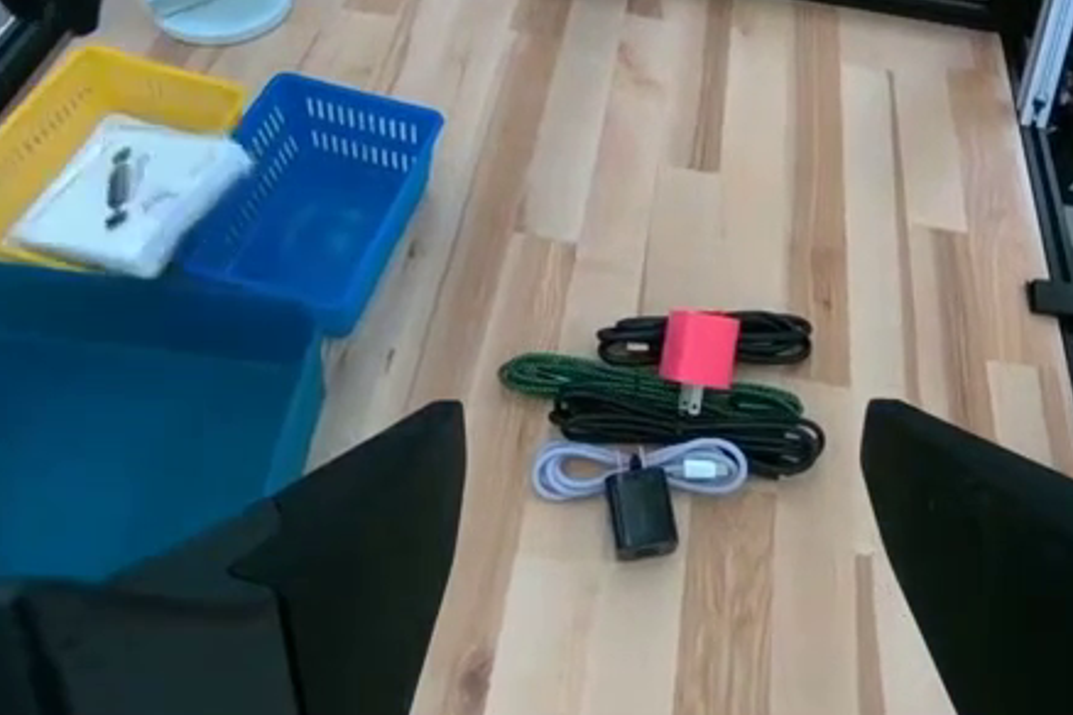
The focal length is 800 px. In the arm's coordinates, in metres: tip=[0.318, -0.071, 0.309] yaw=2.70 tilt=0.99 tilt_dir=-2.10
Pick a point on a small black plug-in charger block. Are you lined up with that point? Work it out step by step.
Small black plug-in charger block: at (635, 488)
Where the gripper would land if it went straight down: below the picture
Gap right in the picture ~ 0.043 m
Gap up in the picture ~ 0.111 m
Picture right, in the arm's axes = (cos(yaw), sin(yaw)) = (cos(2.70), sin(2.70)) = (-0.904, 0.427)
Picture up, in the arm's axes = (-sin(yaw), cos(yaw)) = (-0.427, -0.904)
Move = gap right * picture right + gap up * picture up = 0.043 * (-0.904, 0.427) + 0.111 * (-0.427, -0.904) = (-0.086, -0.082) m
Goal = tip + move = (0.318, -0.071) + (-0.086, -0.082) = (0.232, -0.153) m
Length of the move = sqrt((-0.086)**2 + (-0.082)**2) = 0.119 m
Lined up (within 0.02 m)? 0.119 >= 0.02, so no
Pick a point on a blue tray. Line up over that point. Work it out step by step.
Blue tray: at (64, 412)
Where the gripper would land if it went straight down: below the picture
Gap right in the picture ~ -0.260 m
Gap up in the picture ~ 0.150 m
Picture right, in the arm's axes = (cos(yaw), sin(yaw)) = (cos(2.70), sin(2.70)) = (-0.904, 0.427)
Picture up, in the arm's axes = (-sin(yaw), cos(yaw)) = (-0.427, -0.904)
Move = gap right * picture right + gap up * picture up = -0.260 * (-0.904, 0.427) + 0.150 * (-0.427, -0.904) = (0.171, -0.247) m
Goal = tip + move = (0.318, -0.071) + (0.171, -0.247) = (0.489, -0.318) m
Length of the move = sqrt(0.171**2 + (-0.247)**2) = 0.300 m
Lined up to begin with (within 0.02 m)? 0.300 >= 0.02, so no
